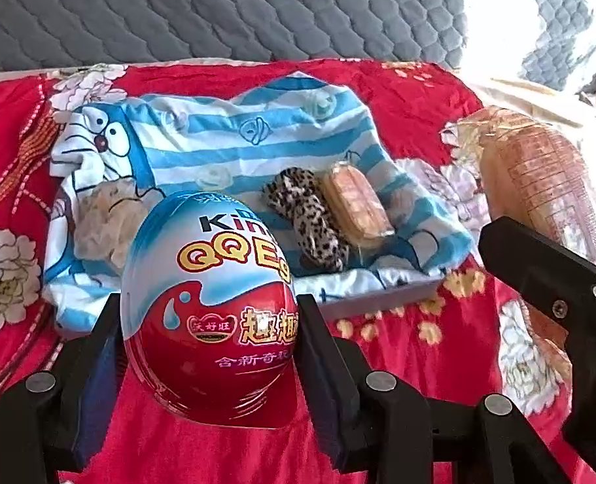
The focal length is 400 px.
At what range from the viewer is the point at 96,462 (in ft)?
0.719

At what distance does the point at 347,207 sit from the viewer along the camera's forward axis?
0.342 meters

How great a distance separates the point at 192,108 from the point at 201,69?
0.150m

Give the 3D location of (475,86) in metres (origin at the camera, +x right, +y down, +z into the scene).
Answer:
(0.335, -0.266, 0.647)

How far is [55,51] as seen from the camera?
0.480 m

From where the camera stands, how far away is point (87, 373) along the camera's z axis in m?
0.074

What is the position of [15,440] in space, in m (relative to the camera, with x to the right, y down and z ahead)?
(-0.045, 0.036, 0.051)

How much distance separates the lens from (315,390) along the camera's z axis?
8.9 centimetres

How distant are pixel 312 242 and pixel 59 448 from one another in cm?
26.9

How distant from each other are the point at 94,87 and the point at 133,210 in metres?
0.273

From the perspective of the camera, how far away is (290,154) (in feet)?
1.402

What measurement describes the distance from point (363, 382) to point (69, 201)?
29.1cm

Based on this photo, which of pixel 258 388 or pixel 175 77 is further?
pixel 175 77

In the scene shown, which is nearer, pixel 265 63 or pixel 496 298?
pixel 496 298

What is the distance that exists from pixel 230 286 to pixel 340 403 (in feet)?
0.121

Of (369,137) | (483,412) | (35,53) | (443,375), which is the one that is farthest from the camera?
(35,53)

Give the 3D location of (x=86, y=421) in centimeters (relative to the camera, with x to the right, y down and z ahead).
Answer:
(-3.9, 3.7, 6.6)

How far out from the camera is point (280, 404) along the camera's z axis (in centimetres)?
11.3

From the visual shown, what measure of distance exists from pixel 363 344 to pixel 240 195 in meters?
0.178

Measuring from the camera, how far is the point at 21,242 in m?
0.292

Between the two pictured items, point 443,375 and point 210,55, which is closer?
point 443,375

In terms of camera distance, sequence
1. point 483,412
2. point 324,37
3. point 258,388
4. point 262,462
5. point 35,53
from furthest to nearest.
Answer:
point 324,37, point 35,53, point 262,462, point 258,388, point 483,412

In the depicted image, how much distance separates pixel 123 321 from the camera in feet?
0.316
